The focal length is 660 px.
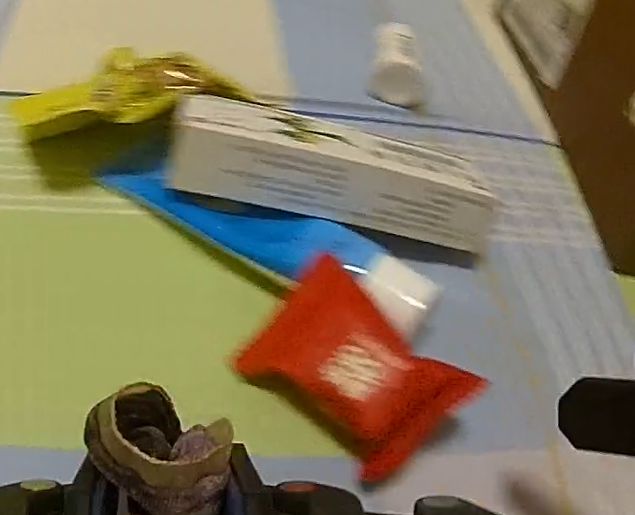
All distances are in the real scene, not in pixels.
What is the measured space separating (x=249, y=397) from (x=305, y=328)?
0.094ft

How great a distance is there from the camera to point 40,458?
0.565 feet

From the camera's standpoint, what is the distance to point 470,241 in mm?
262

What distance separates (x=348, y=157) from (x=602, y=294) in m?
0.143

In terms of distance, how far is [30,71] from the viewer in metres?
0.287

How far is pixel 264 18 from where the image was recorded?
14.38 inches

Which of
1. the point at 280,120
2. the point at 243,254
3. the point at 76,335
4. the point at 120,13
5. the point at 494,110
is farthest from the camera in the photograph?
the point at 494,110

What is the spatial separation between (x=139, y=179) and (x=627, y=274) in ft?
0.763

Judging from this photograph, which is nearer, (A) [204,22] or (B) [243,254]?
(B) [243,254]

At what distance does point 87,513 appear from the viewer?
0.319 feet

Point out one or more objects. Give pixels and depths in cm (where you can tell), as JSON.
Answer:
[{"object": "crumpled scrunchie", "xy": [164, 460]}, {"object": "red packet", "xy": [354, 367], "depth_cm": 19.4}]

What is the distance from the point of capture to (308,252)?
23.2 cm

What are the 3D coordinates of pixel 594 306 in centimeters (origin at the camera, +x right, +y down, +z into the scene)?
(12.8, 2.0, 28.2)

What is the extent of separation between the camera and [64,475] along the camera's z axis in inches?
6.75

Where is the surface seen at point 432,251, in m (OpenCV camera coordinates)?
(0.048, -0.003, 0.274)

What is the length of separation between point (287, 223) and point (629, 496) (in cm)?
16.8

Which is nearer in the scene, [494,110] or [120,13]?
[120,13]

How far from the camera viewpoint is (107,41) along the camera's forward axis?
31.6 centimetres
